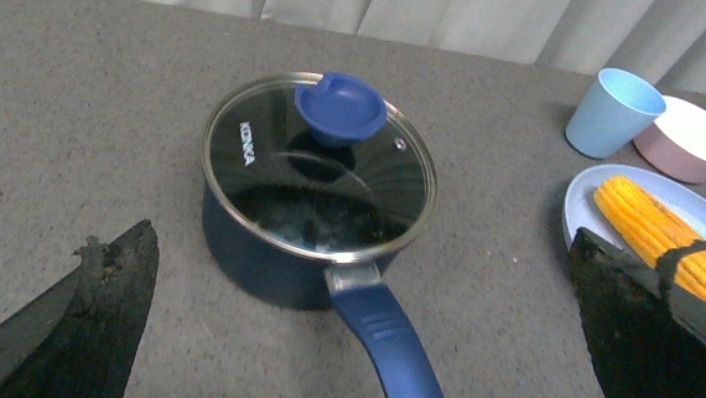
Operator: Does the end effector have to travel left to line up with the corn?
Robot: no
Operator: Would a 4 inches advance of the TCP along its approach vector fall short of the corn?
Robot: yes
